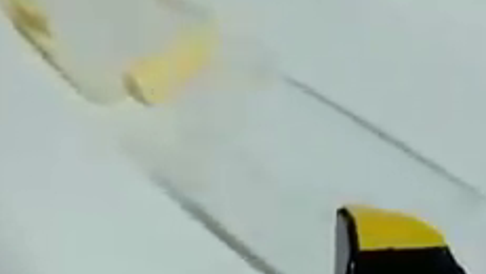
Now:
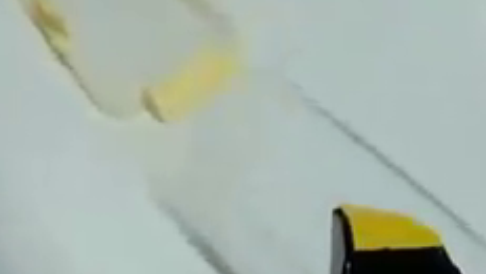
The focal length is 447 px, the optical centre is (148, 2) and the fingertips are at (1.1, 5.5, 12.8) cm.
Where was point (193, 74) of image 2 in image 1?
[173, 61]
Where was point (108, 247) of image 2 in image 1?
[107, 223]
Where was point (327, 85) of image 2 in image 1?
[302, 61]
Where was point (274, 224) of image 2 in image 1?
[266, 189]
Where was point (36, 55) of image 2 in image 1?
[20, 54]
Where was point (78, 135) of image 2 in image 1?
[66, 126]
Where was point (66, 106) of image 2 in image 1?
[52, 100]
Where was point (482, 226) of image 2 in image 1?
[471, 178]
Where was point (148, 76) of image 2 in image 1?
[130, 66]
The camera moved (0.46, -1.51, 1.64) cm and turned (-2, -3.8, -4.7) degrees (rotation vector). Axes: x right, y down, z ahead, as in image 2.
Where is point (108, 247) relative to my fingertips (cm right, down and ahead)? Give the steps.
Match in image 1: (107, 223)
Lens distortion: too large to triangulate
Depth by eye: about 18.9 cm
Right of the camera: about -1.9 cm
Down from the camera: about 11.6 cm
Offset = (right, down, depth) - fingertips = (-1.9, 11.6, 18.9) - (1.1, 5.5, 12.8) = (-3.0, 6.1, 6.1) cm
Would the fingertips close on that exact spot? no
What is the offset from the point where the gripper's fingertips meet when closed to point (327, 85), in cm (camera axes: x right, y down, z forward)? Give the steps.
Match in image 1: (302, 61)
Lens distortion: too large to triangulate
Depth by eye: about 26.3 cm
Right of the camera: about 11.3 cm
Down from the camera: about 5.2 cm
Offset = (right, down, depth) - fingertips = (11.3, 5.2, 26.3) - (1.1, 5.5, 12.8) = (10.2, -0.3, 13.5) cm
Would the fingertips close on that exact spot? no
